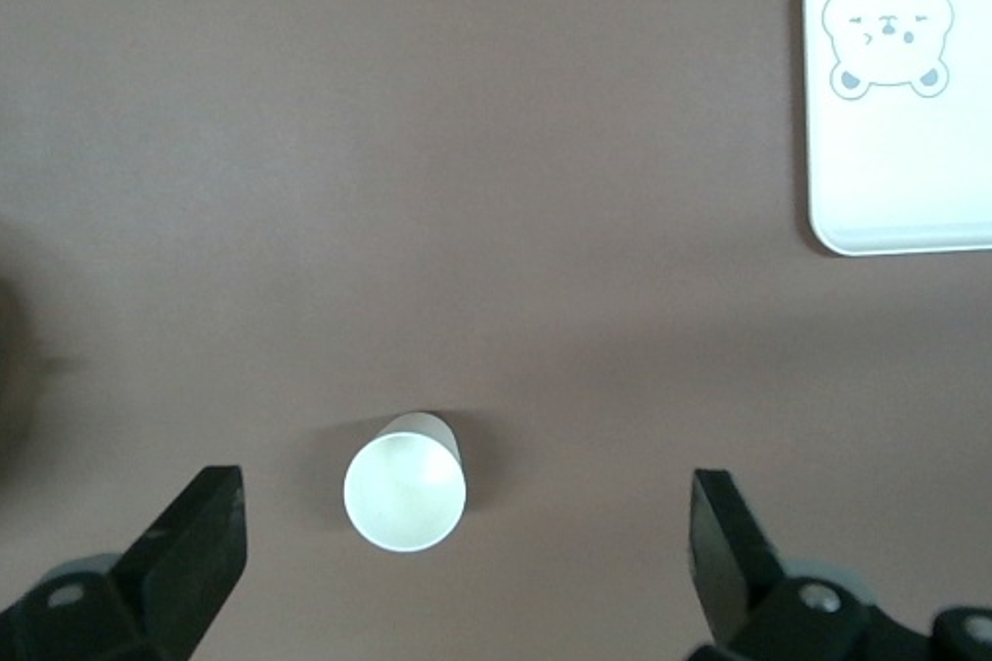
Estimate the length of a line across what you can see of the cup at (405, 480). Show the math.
Physical size ≈ 7.3 cm
Opposite edges: (368, 443), (452, 527)
Size in the image = sqrt((452 - 368)^2 + (527 - 443)^2) = 119 px
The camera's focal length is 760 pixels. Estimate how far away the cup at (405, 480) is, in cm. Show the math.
Distance from the camera = focal length * physical size / size in the image = 760 * 7.3 / 119 = 46.6 cm
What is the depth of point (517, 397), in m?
0.563
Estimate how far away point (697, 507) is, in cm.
14.4
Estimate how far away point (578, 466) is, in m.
0.567
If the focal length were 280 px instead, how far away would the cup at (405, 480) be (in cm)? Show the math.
Distance from the camera = focal length * physical size / size in the image = 280 * 7.3 / 119 = 17.2 cm
